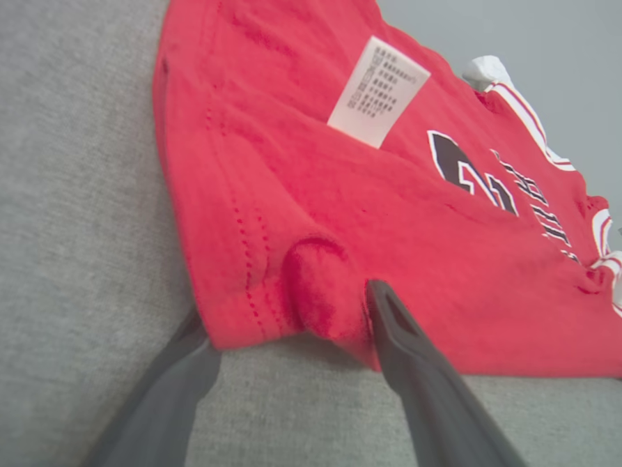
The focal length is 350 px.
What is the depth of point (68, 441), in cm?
6.7
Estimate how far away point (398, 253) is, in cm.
12.4
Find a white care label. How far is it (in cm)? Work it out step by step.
Location: (377, 91)
Edge pixels: (349, 135), (401, 54)
Size in the image = sqrt((401 - 349)^2 + (135 - 54)^2) = 96 px
Physical size: about 3.0 cm
Distance from the camera = focal length * physical size / size in the image = 350 * 3.0 / 96 = 10.9 cm
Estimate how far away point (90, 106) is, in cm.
9.3
